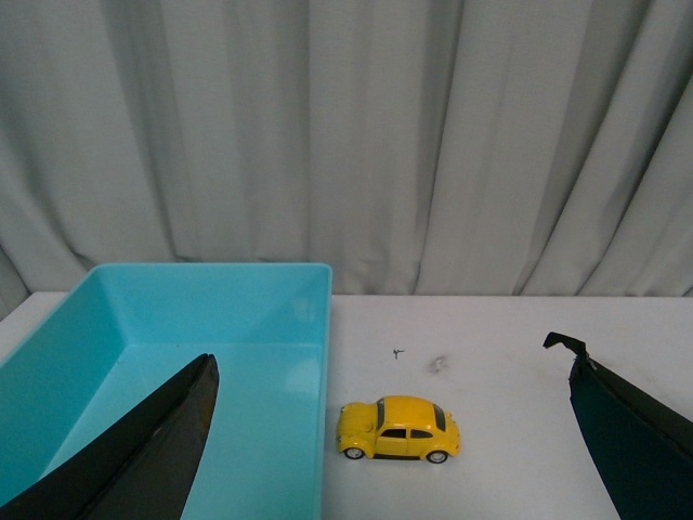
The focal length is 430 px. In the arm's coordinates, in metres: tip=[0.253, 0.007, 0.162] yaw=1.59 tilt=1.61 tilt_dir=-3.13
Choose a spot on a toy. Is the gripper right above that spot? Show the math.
Toy: pixel (401, 427)
Going straight down, the gripper lands: below the image
Error right in the image ≈ 0.042 m
Error up in the image ≈ 0.170 m
Image right, in the arm's axes = (cos(yaw), sin(yaw)) = (cos(1.59), sin(1.59)) = (-0.019, 1.000)
Image up, in the arm's axes = (-sin(yaw), cos(yaw)) = (-1.000, -0.019)
Move = error right × image right + error up × image up = 0.042 × (-0.019, 1.000) + 0.170 × (-1.000, -0.019) = (-0.171, 0.039) m
Target = tip + move = (0.253, 0.007) + (-0.171, 0.039) = (0.082, 0.046) m
Length of the move = √((-0.171)² + 0.039²) = 0.175 m
Lined up (within 0.02 m)? 0.175 ≥ 0.02, so no
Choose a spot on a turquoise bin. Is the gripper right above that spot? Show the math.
Turquoise bin: pixel (131, 325)
Going straight down, the gripper lands: below the image
Error right in the image ≈ -0.238 m
Error up in the image ≈ 0.311 m
Image right, in the arm's axes = (cos(yaw), sin(yaw)) = (cos(1.59), sin(1.59)) = (-0.019, 1.000)
Image up, in the arm's axes = (-sin(yaw), cos(yaw)) = (-1.000, -0.019)
Move = error right × image right + error up × image up = -0.238 × (-0.019, 1.000) + 0.311 × (-1.000, -0.019) = (-0.306, -0.244) m
Target = tip + move = (0.253, 0.007) + (-0.306, -0.244) = (-0.053, -0.237) m
Length of the move = √((-0.306)² + (-0.244)²) = 0.391 m
Lined up (within 0.02 m)? 0.391 ≥ 0.02, so no
